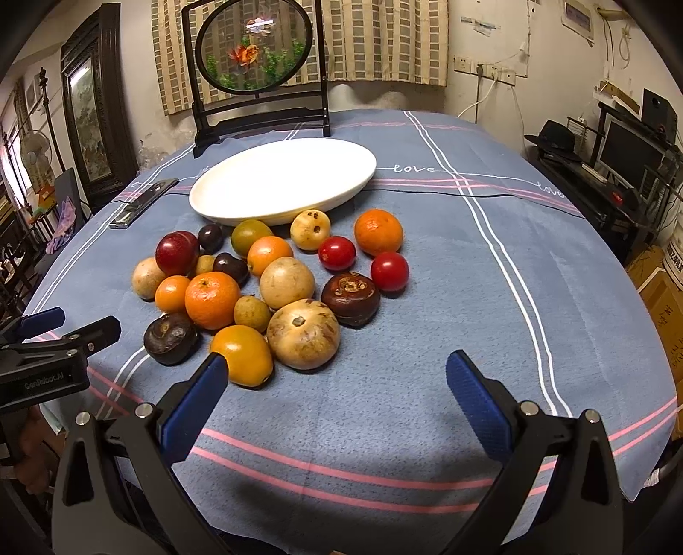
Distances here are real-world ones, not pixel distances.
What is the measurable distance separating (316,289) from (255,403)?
101 mm

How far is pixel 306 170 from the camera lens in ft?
1.216

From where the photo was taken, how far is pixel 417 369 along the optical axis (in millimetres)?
154

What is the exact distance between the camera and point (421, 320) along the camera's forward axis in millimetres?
182

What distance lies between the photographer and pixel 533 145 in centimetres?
99.2

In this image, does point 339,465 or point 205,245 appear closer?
point 339,465

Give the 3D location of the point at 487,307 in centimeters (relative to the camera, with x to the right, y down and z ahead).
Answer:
(11.8, 2.3, 18.3)

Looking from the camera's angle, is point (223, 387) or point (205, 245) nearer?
point (223, 387)

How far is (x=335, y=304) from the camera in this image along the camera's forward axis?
177mm

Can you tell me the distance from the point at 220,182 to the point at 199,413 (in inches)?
14.50

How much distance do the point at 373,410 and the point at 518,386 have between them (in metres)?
0.098

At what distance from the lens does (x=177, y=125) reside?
44.23 inches

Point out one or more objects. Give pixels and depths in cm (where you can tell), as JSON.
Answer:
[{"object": "blue tablecloth", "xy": [427, 265], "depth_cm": 22.2}, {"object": "round screen", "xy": [256, 47]}, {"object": "white oval plate", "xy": [239, 205], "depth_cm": 31.3}]

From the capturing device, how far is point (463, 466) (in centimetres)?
10.2

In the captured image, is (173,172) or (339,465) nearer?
(339,465)

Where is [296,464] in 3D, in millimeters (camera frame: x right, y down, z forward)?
(-22, 98, 112)

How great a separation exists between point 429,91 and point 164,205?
120.1 cm

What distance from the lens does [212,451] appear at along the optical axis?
0.370 feet
